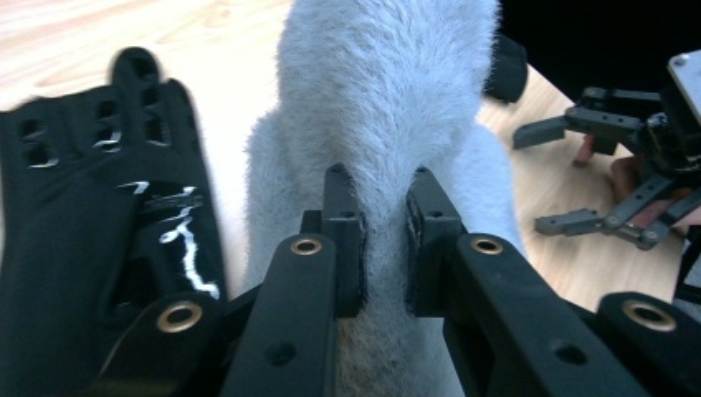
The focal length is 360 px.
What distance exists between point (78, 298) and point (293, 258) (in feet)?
0.464

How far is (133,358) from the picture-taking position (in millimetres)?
51

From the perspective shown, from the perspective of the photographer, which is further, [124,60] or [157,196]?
[124,60]

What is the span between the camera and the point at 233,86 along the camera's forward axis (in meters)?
0.254

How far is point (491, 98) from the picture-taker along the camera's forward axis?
34.1 cm

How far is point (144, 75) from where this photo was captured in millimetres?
218

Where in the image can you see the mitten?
(389, 81)

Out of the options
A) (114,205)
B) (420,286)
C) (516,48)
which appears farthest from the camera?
(516,48)

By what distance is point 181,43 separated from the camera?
25.6 cm

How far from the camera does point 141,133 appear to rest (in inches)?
7.92

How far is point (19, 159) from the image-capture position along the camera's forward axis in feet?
0.585

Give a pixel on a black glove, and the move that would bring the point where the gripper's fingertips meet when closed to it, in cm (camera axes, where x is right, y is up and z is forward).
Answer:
(91, 215), offset (-13.6, -0.6, 6.2)

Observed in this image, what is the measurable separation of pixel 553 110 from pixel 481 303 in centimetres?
36.8

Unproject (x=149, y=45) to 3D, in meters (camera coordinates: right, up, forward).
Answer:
(-0.140, 0.106, 0.247)

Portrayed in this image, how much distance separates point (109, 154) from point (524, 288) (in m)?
0.208

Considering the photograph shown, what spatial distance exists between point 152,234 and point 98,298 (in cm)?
3.7

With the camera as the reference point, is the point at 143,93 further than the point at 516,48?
No

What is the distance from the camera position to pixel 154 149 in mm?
200

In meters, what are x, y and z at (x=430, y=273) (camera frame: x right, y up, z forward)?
(0.019, -0.018, 0.085)
